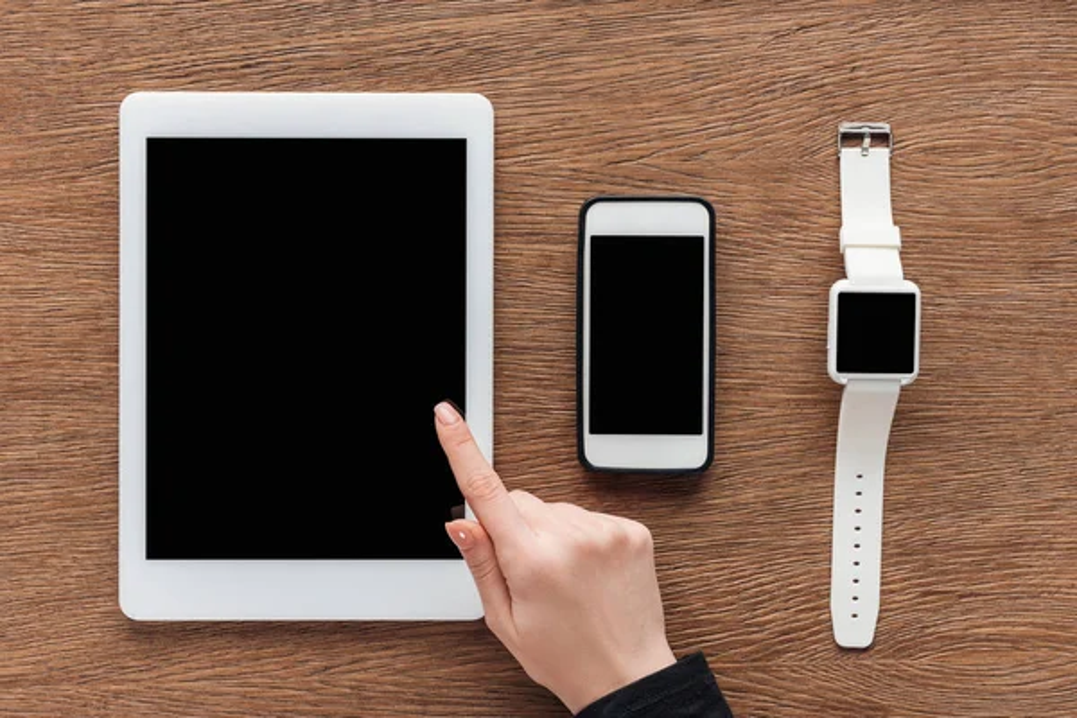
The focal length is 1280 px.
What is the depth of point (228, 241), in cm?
58.1
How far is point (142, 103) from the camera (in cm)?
58.3
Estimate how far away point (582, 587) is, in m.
0.549
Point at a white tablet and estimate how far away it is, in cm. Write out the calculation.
Location: (302, 350)
Endpoints: (280, 616), (320, 96)
Span in pixels = sqrt((320 - 280)^2 + (616 - 96)^2) = 522 px
Physical span ≈ 23.9 cm
Depth = focal length * physical span / span in pixels = 1280 * 23.9 / 522 = 58.6 cm
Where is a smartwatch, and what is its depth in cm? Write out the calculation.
Location: (867, 374)
Endpoints: (857, 647), (875, 122)
Span in pixels = sqrt((875 - 857)^2 + (647 - 122)^2) = 525 px
Physical span ≈ 24.0 cm
Depth = focal length * physical span / span in pixels = 1280 * 24.0 / 525 = 58.5 cm
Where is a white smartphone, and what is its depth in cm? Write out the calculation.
Location: (645, 332)
Endpoints: (645, 196), (645, 469)
Span in pixels = 469 - 196 = 273 px
Physical span ≈ 12.4 cm
Depth = focal length * physical span / span in pixels = 1280 * 12.4 / 273 = 58.1 cm
